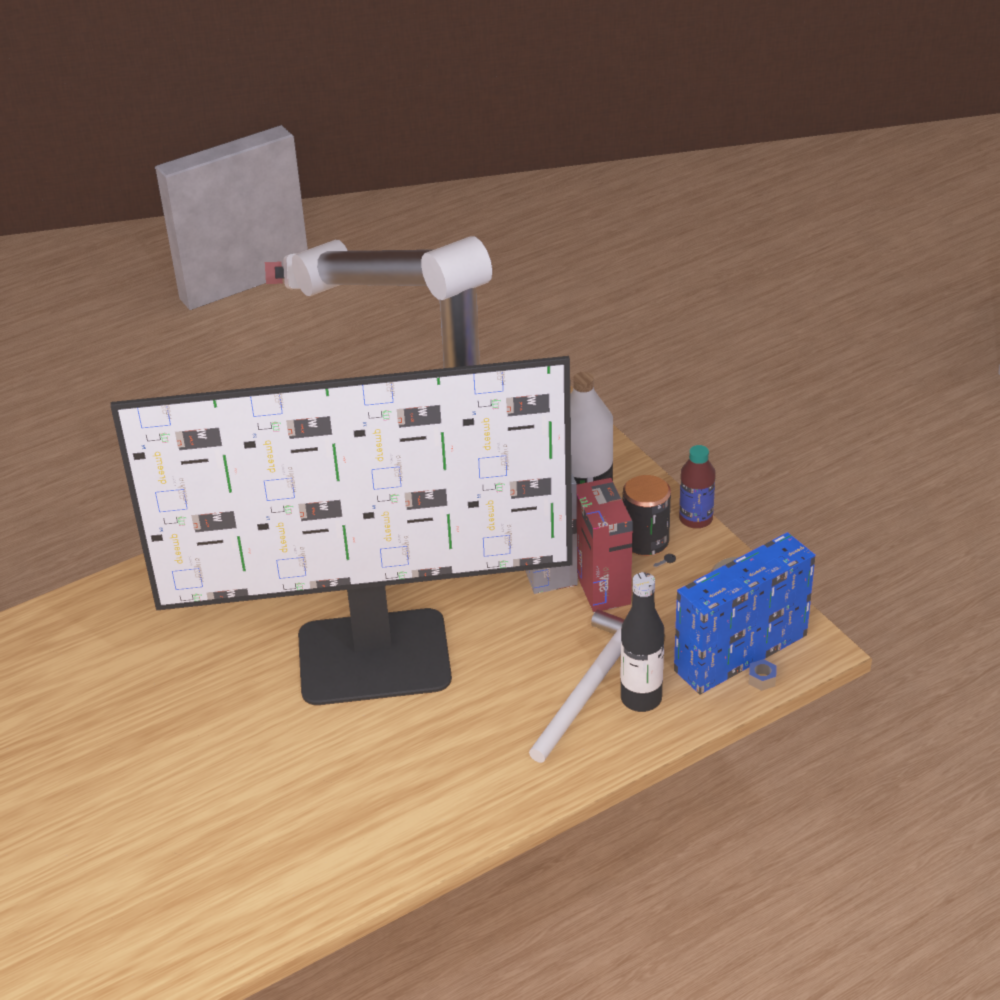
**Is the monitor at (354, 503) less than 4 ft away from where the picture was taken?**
No

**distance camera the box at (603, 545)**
8.7 ft

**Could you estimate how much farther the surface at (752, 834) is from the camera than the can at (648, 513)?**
1.9 ft

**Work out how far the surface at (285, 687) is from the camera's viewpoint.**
8.7 ft

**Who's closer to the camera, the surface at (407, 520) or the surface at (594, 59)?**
The surface at (407, 520)

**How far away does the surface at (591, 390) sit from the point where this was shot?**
8.8 ft

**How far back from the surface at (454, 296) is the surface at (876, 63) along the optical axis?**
8.6 ft

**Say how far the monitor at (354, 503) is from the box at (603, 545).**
1.3 ft

